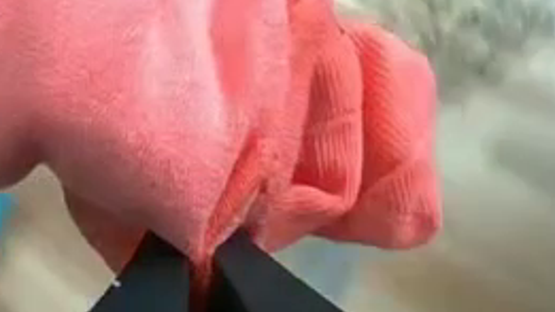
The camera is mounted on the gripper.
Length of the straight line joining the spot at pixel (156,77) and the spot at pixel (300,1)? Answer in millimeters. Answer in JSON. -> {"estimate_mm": 32}
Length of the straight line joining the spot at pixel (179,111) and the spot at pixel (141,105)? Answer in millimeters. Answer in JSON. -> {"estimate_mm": 6}
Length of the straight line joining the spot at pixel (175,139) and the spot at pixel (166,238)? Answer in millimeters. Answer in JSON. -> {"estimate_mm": 14}
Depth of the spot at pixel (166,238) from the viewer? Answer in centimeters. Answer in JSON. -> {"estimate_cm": 9.8}
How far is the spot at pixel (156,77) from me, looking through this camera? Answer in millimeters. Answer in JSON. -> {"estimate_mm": 102}
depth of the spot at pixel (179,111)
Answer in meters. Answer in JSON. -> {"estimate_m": 0.101}
